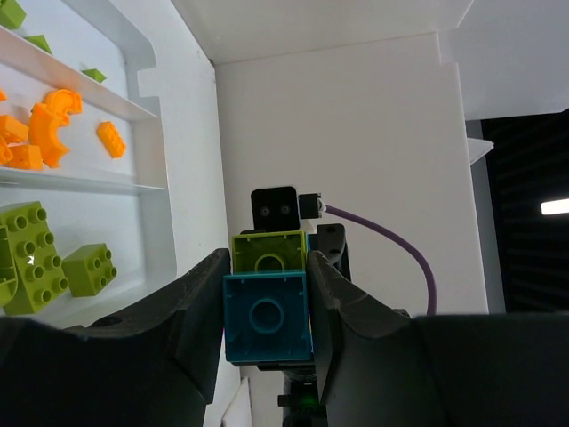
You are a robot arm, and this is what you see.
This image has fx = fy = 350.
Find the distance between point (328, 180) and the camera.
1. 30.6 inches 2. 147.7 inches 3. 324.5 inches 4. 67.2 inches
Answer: 1. 30.6 inches
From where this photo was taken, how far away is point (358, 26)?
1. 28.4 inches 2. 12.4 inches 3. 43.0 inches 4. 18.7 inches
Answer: 1. 28.4 inches
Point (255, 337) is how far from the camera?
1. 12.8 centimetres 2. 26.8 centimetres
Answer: 1. 12.8 centimetres
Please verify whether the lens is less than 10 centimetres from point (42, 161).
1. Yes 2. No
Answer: 2. No
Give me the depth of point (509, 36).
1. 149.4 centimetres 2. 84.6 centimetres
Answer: 2. 84.6 centimetres
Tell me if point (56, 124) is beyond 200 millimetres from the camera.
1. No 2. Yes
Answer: 2. Yes
